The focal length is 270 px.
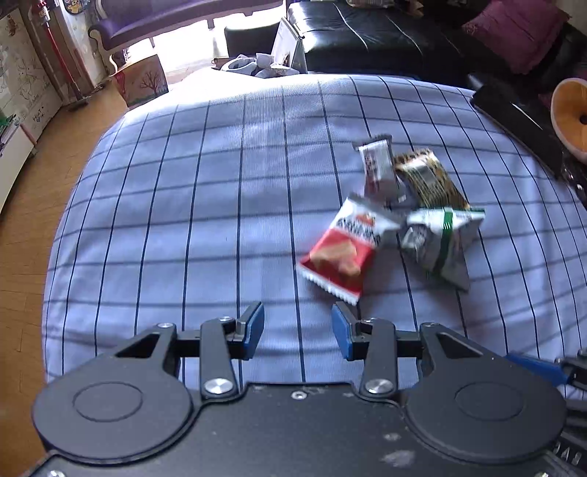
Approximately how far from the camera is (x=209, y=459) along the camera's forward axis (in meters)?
0.037

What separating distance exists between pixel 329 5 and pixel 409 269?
1.826m

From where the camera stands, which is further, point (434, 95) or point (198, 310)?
point (434, 95)

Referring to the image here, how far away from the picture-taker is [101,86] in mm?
1582

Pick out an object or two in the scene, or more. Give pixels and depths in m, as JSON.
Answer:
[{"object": "silver-and-maroon wrapper", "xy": [378, 167], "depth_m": 0.212}, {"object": "checked blue cloth", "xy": [183, 220], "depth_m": 0.212}, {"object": "red-and-white snack packet", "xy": [339, 253], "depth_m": 0.189}, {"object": "grey-and-green bag", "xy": [438, 244], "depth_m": 0.174}, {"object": "dark gold-patterned packet", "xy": [427, 180], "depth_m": 0.209}]

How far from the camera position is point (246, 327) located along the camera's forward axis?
10.1 cm

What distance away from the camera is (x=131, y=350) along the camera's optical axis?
0.240ft

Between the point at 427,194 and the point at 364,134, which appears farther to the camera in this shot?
the point at 364,134

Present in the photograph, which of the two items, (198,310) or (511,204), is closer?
(198,310)

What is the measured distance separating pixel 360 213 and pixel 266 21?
1.682 m

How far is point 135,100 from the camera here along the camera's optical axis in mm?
572

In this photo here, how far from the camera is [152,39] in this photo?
6.031 feet

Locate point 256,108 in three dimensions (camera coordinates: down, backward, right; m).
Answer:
(-0.140, -0.265, -0.048)

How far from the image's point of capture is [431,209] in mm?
200

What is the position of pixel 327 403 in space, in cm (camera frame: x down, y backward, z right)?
(3.8, -5.6, 0.6)

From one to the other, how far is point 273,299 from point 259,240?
47 millimetres

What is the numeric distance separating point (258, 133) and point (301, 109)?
2.09 inches

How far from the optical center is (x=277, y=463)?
0.125 ft
